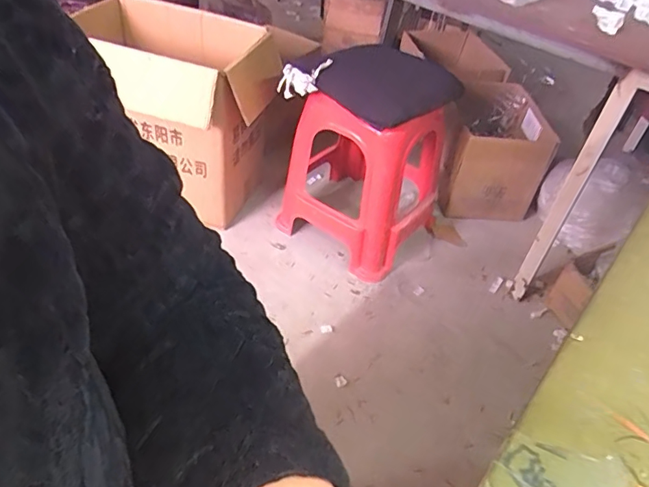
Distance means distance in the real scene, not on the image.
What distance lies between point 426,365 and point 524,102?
0.969m

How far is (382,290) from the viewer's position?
1.429 meters

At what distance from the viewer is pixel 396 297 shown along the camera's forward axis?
4.652ft

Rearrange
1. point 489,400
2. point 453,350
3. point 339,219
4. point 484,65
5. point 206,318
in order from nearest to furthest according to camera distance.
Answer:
point 206,318 → point 489,400 → point 453,350 → point 339,219 → point 484,65

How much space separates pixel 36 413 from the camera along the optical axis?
15.7cm

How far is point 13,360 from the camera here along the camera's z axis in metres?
0.157

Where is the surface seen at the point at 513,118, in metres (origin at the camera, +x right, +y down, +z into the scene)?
(0.648, -0.427, 1.753)

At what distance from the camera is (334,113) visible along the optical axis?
1.263 metres

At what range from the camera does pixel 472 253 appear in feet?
5.062

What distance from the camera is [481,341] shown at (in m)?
1.303

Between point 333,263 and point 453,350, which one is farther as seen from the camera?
point 333,263

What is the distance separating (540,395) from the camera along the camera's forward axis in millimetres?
345

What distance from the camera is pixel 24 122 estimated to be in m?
0.178

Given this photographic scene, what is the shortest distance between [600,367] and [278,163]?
1.256 metres

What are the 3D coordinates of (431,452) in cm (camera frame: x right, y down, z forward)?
(24.2, 46.8, 115.4)

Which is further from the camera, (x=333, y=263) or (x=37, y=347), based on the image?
(x=333, y=263)

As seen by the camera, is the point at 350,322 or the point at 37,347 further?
the point at 350,322

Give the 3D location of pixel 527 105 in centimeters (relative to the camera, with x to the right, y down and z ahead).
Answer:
(67.0, -45.5, 169.2)

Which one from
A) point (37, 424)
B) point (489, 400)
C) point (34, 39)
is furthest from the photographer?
point (489, 400)

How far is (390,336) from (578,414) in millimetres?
1000

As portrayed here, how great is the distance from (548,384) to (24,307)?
32.1 centimetres

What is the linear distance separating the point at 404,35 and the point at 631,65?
1309 mm

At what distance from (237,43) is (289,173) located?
392 mm
